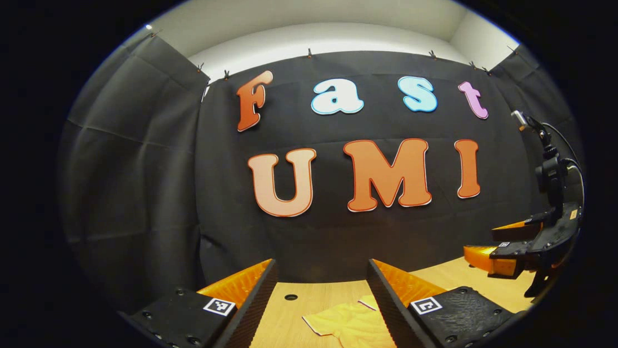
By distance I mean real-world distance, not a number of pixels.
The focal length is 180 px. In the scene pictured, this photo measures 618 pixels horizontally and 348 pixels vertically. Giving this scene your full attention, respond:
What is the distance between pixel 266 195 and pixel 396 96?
2.751ft

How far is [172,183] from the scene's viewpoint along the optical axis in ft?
2.137

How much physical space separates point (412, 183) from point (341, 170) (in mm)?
323

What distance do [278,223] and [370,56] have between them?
115.8cm

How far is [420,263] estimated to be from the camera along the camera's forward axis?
641 millimetres

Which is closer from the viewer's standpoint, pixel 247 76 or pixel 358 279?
pixel 358 279

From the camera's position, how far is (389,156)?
710 millimetres

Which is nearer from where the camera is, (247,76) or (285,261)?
(285,261)

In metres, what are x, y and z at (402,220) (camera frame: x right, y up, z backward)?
(0.410, -0.228, -0.682)

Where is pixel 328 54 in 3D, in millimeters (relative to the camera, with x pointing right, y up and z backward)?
(102, 826, -844)

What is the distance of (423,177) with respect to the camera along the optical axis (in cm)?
66.7

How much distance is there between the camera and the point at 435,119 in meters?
0.665

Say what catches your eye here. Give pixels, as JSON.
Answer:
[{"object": "table", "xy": [292, 343]}, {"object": "shirt", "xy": [348, 329]}]

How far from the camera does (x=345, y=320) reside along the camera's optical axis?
1.128 ft

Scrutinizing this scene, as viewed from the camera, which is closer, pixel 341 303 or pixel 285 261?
pixel 341 303

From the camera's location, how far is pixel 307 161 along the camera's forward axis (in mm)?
764

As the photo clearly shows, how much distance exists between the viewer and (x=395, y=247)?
67.6cm

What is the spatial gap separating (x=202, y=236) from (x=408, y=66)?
1.539 metres
